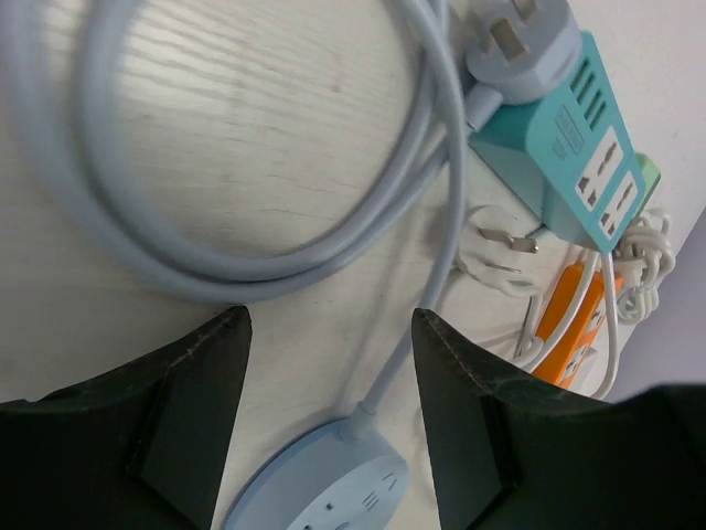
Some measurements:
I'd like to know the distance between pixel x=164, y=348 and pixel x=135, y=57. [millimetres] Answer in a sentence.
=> Pixel x=164, y=348 and pixel x=135, y=57 sit about 67 millimetres from each other.
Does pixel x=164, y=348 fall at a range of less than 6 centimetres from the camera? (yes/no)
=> no
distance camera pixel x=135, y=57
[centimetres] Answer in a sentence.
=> Along the camera's viewing axis, pixel x=135, y=57 is 9.7 centimetres out.
